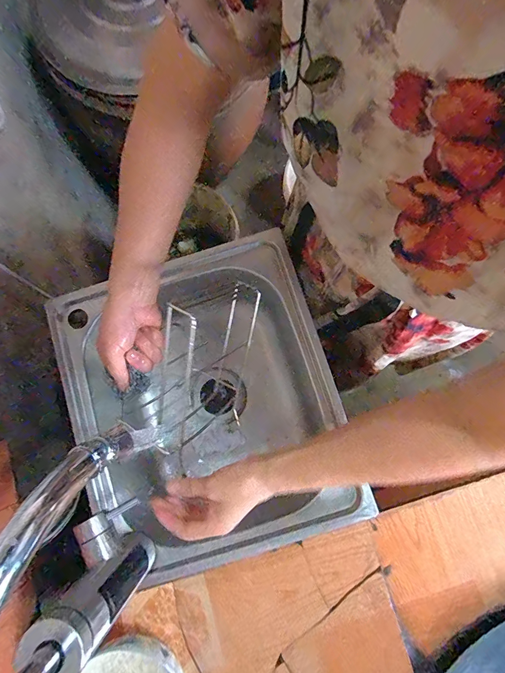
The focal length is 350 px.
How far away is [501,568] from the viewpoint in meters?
0.489

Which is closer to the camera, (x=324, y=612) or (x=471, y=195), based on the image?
(x=471, y=195)

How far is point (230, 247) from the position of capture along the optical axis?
0.549m

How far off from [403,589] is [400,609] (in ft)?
0.079

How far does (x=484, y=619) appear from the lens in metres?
0.478

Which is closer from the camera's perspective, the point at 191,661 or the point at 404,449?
the point at 404,449

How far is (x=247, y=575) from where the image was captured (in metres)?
0.485

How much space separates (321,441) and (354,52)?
325mm

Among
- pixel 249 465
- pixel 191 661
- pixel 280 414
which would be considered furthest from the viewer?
pixel 280 414

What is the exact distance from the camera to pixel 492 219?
0.196 metres

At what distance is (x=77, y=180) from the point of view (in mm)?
904

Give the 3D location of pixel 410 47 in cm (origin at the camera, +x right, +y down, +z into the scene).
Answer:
(7.6, -13.9, 16.9)

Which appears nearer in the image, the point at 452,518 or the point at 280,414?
the point at 452,518

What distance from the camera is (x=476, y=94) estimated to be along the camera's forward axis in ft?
0.525

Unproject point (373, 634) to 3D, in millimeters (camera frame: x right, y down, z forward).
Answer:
(162, 400, 473)

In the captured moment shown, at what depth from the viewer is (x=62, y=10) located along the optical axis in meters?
0.797

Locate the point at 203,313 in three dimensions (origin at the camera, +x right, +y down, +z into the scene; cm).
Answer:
(-8.1, -3.8, 57.7)

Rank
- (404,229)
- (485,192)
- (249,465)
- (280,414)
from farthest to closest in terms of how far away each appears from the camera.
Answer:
(280,414) → (249,465) → (404,229) → (485,192)

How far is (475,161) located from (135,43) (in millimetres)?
968

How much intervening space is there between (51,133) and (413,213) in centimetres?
92.1

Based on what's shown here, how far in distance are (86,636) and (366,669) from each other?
0.383 m

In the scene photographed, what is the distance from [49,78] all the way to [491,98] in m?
1.006

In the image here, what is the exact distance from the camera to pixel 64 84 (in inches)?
32.24
